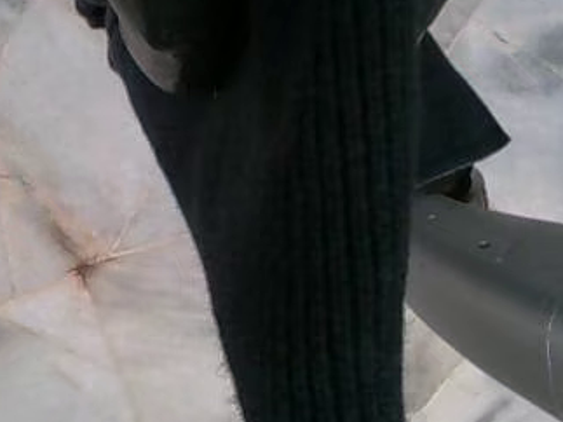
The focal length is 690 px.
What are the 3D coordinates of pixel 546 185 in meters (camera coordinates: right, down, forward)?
(0.339, -0.034, 0.940)

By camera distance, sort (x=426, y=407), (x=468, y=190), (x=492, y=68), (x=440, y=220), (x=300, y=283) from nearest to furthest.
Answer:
(x=300, y=283), (x=440, y=220), (x=468, y=190), (x=492, y=68), (x=426, y=407)

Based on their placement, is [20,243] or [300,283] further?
[20,243]

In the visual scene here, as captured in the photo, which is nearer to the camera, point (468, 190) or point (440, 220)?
point (440, 220)

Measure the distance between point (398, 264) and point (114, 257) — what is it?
88.3 centimetres

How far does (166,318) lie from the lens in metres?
0.964

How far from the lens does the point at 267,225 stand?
0.210ft

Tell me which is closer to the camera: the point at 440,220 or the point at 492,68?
the point at 440,220

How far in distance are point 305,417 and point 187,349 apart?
0.951m

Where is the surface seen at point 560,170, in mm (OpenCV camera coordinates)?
(355, -54, 935)

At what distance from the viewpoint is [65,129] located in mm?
831

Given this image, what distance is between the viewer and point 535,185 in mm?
938

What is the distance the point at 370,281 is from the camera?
0.206ft

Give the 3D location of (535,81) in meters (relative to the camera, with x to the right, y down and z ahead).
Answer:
(0.311, -0.161, 0.884)

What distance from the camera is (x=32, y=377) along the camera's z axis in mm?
967

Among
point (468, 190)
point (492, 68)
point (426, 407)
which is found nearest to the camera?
point (468, 190)

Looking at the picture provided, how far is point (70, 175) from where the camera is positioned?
2.809ft

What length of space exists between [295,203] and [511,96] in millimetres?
882

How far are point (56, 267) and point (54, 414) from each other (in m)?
0.240

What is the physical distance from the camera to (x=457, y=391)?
3.421 ft

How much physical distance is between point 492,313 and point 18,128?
25.54 inches

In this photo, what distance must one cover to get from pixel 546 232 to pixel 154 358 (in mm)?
732

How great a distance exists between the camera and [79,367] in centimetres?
97.2
